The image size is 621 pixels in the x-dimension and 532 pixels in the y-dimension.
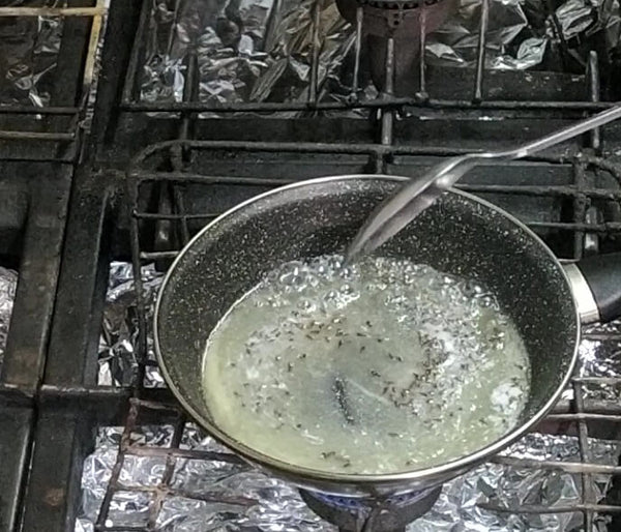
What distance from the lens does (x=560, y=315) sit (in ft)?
2.08

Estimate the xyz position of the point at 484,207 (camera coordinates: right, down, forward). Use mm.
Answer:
(99, -33, 673)

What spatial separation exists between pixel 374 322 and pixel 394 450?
10 centimetres

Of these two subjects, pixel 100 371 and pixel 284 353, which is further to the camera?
pixel 100 371

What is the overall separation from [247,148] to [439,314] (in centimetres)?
18

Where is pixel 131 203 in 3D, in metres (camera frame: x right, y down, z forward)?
(-0.11, -0.04, 0.75)

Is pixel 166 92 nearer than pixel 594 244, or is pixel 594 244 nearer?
pixel 594 244

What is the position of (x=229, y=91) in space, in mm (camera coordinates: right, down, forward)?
(-66, -142, 968)

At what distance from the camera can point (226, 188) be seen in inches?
32.3

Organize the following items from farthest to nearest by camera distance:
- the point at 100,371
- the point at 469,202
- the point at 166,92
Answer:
the point at 166,92, the point at 100,371, the point at 469,202

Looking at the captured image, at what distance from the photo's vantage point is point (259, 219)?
685 mm

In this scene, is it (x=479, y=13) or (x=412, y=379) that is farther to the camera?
(x=479, y=13)

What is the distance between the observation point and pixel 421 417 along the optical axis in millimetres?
622

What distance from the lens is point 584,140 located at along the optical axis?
0.84 metres

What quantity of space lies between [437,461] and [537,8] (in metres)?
0.54

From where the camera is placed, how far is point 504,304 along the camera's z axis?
68 cm

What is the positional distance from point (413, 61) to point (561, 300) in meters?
0.30

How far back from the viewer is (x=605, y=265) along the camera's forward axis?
654mm

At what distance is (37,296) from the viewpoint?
2.51 ft

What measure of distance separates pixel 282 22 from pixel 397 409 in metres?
0.49

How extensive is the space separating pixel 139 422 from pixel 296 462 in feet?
0.56

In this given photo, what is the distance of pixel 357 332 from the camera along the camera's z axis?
673 mm

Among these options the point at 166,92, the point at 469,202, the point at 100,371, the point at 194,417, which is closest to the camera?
the point at 194,417
